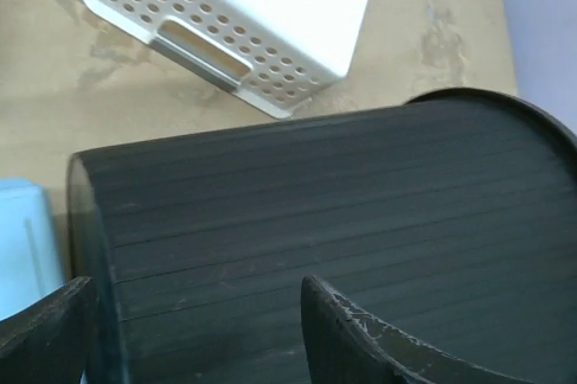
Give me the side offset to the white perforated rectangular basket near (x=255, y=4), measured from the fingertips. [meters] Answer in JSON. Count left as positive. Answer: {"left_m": -0.032}
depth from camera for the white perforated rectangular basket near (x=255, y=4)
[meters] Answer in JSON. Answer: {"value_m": 0.318}
